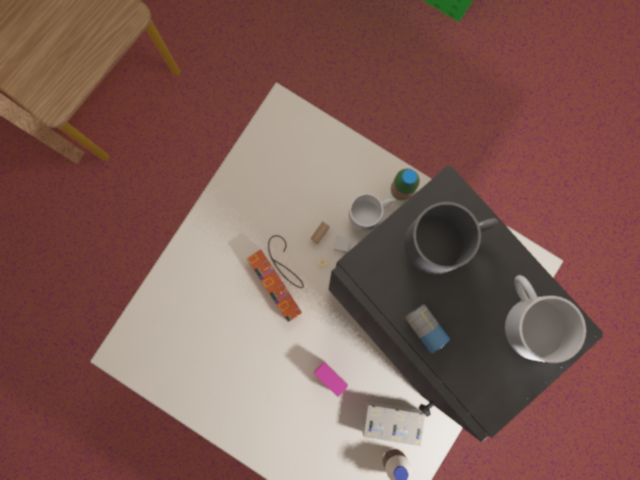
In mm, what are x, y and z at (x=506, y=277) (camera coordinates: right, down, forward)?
(268, 54, 1028)

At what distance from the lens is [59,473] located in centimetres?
231.8

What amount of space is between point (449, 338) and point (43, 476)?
1.813 metres

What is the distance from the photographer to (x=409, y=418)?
1533 mm

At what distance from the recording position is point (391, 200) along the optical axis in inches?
62.82

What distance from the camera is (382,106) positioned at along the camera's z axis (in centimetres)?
245.2

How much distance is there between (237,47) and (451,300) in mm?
1703

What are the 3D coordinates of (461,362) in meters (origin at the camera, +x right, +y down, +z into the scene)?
(0.200, 0.174, 1.015)

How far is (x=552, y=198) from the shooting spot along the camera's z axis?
241.4 cm

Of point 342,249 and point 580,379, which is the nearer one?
point 342,249

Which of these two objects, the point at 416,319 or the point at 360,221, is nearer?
the point at 416,319

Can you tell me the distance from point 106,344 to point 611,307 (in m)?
1.630

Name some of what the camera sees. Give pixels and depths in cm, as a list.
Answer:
- box [274,285]: 160.0 cm
- battery [427,328]: 98.8 cm

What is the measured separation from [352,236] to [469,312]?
0.658 meters

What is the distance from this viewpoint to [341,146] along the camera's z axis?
1.680 metres

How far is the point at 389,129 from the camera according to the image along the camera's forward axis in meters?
2.443

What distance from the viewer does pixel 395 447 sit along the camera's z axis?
5.256ft

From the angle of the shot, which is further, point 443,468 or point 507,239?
point 443,468
